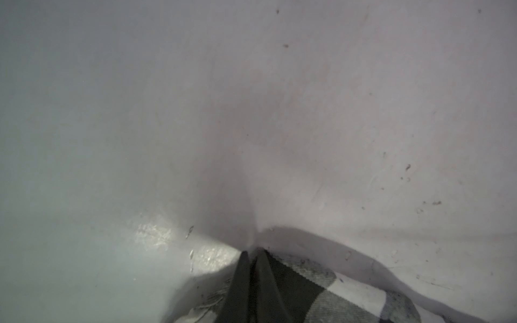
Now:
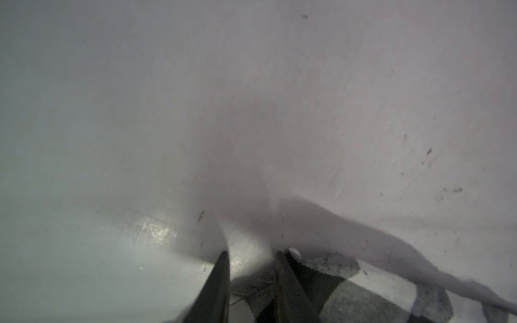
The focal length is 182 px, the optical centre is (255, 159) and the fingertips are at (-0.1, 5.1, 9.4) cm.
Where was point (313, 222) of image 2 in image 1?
[298, 235]
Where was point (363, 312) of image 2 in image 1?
[341, 321]
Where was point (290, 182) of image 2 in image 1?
[274, 198]
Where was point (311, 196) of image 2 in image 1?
[295, 211]
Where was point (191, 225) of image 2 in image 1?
[181, 239]
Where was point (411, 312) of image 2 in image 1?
[380, 317]
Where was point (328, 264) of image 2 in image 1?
[303, 267]
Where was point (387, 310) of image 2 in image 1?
[362, 318]
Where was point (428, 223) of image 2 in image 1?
[409, 234]
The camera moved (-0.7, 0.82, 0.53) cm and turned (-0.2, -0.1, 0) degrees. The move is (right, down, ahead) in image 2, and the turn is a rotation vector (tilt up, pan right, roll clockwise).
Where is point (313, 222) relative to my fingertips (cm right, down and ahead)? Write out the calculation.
Same point in image 1: (298, 235)
Lens distortion: small
Without the rotation = (298, 235) rotated by (0.2, 0.1, 0) degrees = (298, 234)
Parallax in x = 298 - 313 = -15 px
Pixels from centre = 298 - 255 = 43 px
Depth = (focal length · move right - pixels from centre · move ahead) / parallax = (182 · (-0.7) - 43 · 0.53) / (-15) = (-127.4 - 22.79) / (-15) = -150.19 / (-15) = 10.0 cm
Right of the camera ≈ 3.2 cm
Down from the camera ≈ 3.3 cm
Offset = (right, down, depth) - fingertips = (3.2, 3.3, 10.0) - (-0.1, 5.1, 9.4) = (3.3, -1.8, 0.6) cm
Would closing now pinch that exact spot? maybe
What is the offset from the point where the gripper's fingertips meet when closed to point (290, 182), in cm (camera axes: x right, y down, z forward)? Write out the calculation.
Same point in image 1: (274, 198)
Lens distortion: small
Without the rotation = (274, 198) rotated by (0.2, 0.1, 0) degrees = (274, 197)
Parallax in x = 274 - 290 = -16 px
Pixels from centre = 274 - 255 = 19 px
Depth = (focal length · move right - pixels from centre · move ahead) / parallax = (182 · (-0.7) - 19 · 0.53) / (-16) = (-127.4 - 10.07) / (-16) = -137.47 / (-16) = 8.6 cm
Right of the camera = (x - centre x) · depth / focal length = (290 - 255) · 8.6 / 182 = 1.7 cm
Down from the camera = (y - centre y) · depth / focal length = (182 - 159) · 8.6 / 182 = 1.1 cm
Offset = (right, down, depth) - fingertips = (1.7, 1.1, 8.6) - (-0.1, 5.1, 9.4) = (1.8, -4.0, -0.8) cm
Would closing now pinch that exact spot? no
